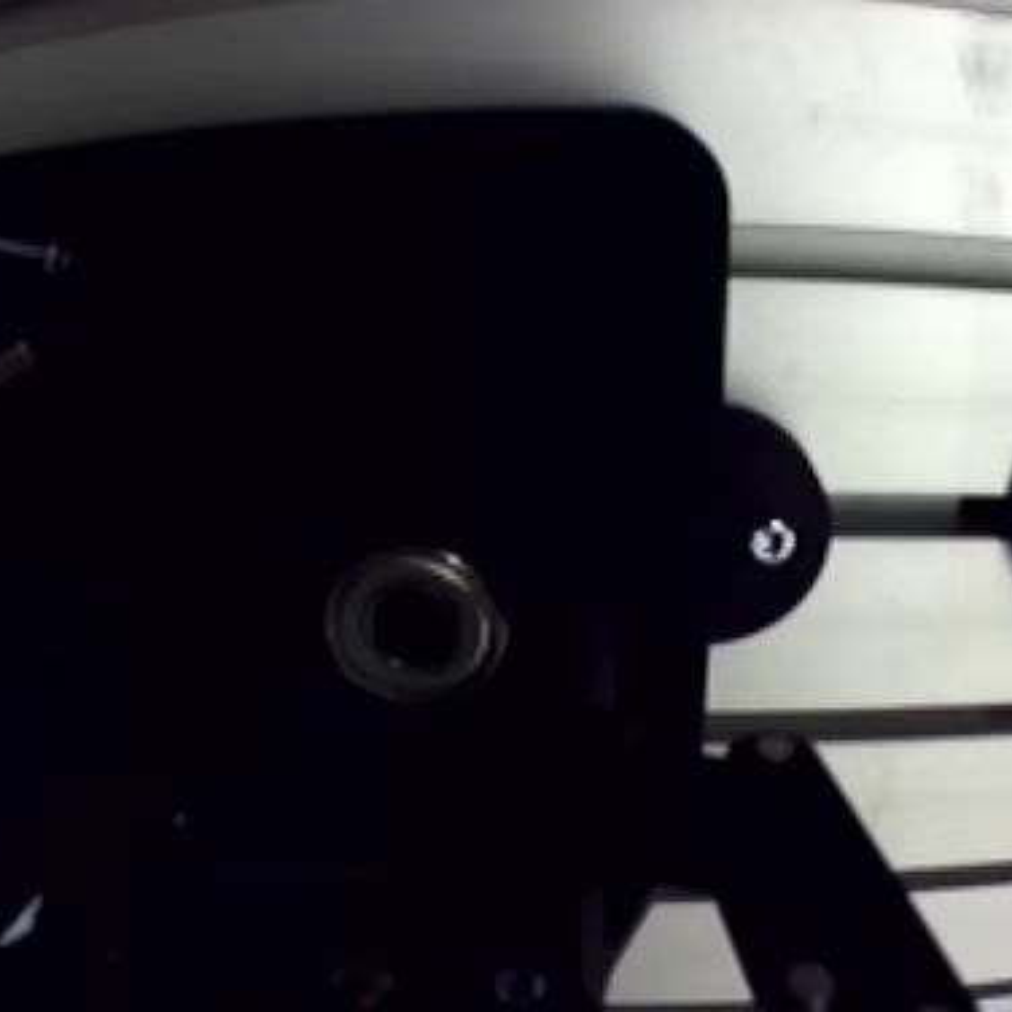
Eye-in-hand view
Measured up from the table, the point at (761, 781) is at 8.0 centimeters.
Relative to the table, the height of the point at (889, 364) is 0.0 centimeters.
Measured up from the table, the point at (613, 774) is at 7.5 centimeters.
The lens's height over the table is 17.3 centimeters.
